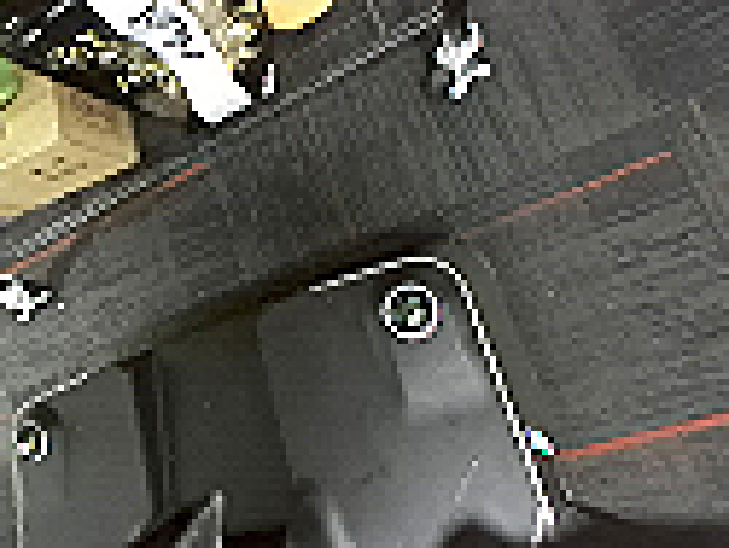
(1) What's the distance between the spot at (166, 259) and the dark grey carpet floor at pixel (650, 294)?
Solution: 74.8 centimetres
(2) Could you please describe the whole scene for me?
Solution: The blurry, tilted view shows a dark floor with a fine lined texture and a few thin reddish lines. A dark, smooth object with a pale edge fills much of the lower part of the picture. At the upper left there are a tan box-like object, a white piece with dark markings and some yellowish patches.
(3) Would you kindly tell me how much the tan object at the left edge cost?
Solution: Sorry, I can't tell from a photo.
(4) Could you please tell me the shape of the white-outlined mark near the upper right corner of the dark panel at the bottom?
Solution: A round ring.
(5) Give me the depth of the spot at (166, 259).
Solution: 89.0 centimetres
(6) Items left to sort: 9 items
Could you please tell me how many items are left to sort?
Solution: There are 9 items left to sort.
